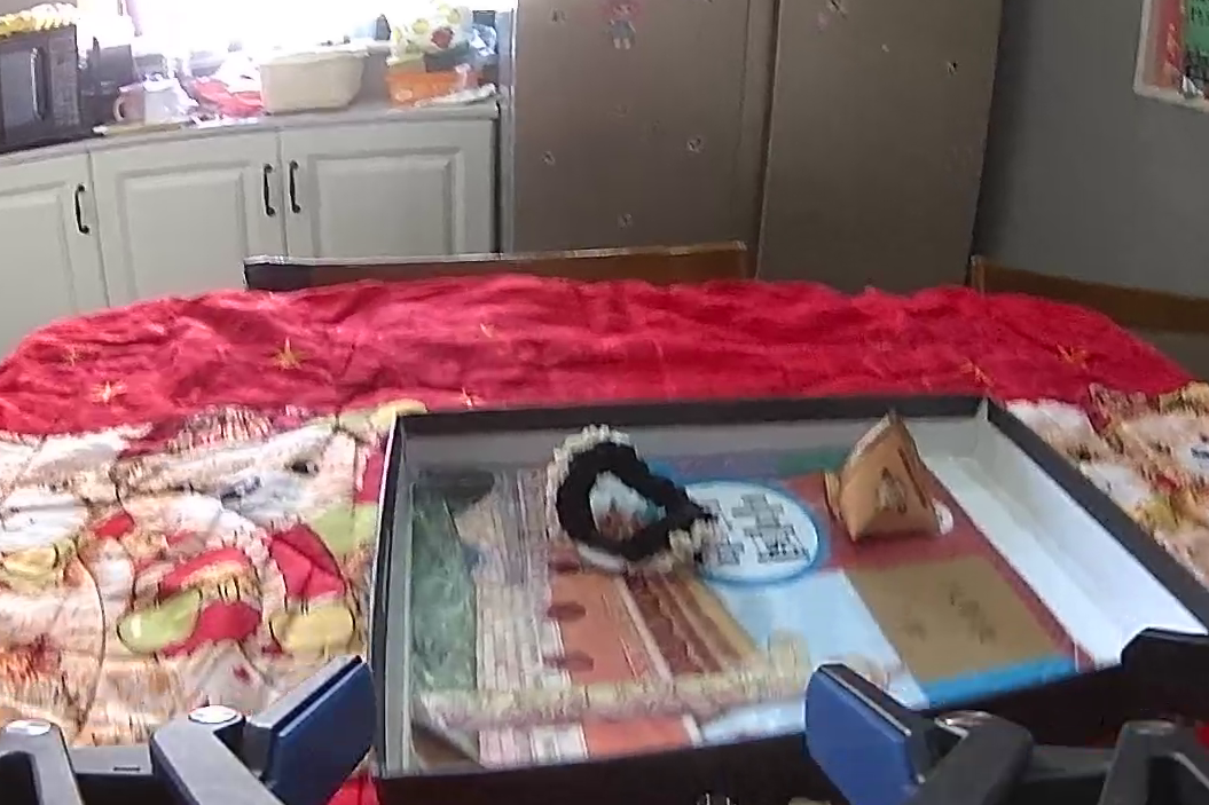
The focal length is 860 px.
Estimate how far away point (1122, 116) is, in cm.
117.2
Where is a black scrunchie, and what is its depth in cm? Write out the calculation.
Pixel: (611, 458)
Opposite edges: (569, 466), (669, 547)
Size in the image = sqrt((669 - 569)**2 + (547 - 466)**2) = 129 px
Physical size ~ 5.3 cm
Distance = focal length * physical size / size in the image = 860 * 5.3 / 129 = 35.3 cm
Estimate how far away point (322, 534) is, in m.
0.369
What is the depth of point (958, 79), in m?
1.405
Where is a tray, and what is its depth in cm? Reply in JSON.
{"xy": [611, 701], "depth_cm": 28.3}
